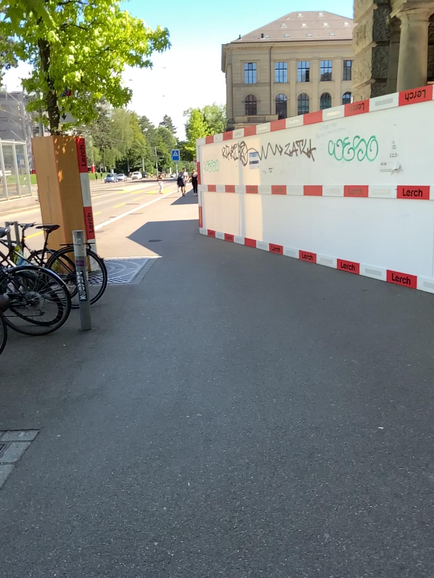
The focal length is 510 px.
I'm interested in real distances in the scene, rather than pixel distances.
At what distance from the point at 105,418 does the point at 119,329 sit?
1723 mm

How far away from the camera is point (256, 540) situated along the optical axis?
2028 millimetres

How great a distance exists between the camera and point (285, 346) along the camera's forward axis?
4139mm

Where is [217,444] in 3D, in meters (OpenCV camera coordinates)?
(0.01, 0.83, 2.74)

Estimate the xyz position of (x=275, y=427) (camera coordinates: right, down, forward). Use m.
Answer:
(0.33, 0.78, 2.88)

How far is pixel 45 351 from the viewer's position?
14.1ft

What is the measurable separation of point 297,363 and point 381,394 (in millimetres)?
733

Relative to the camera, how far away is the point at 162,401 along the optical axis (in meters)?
3.30

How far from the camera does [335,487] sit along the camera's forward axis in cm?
232

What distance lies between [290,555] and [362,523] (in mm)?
347

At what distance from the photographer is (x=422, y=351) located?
389cm

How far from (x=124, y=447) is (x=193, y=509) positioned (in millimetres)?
685

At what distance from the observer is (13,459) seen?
2735 millimetres

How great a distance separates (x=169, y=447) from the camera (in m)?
2.74

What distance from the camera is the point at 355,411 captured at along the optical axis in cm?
302

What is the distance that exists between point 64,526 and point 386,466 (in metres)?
1.49

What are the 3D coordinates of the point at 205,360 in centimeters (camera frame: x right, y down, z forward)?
(-8, 55, 394)

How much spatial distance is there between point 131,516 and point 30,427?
3.71 ft
